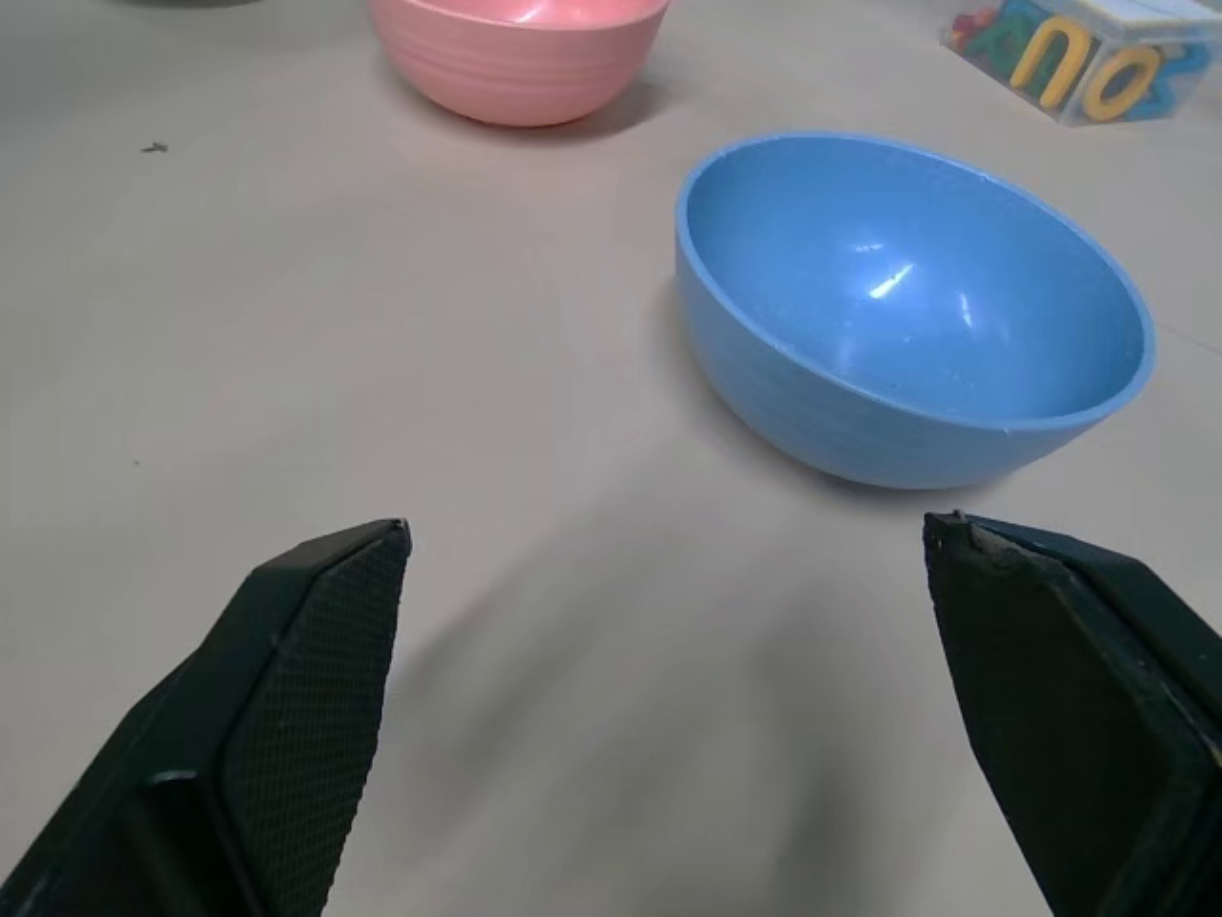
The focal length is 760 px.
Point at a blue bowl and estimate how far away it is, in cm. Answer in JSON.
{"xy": [913, 308], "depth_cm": 25.3}
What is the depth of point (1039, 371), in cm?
22.3
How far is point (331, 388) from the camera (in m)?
0.213
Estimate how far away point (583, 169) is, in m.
0.307
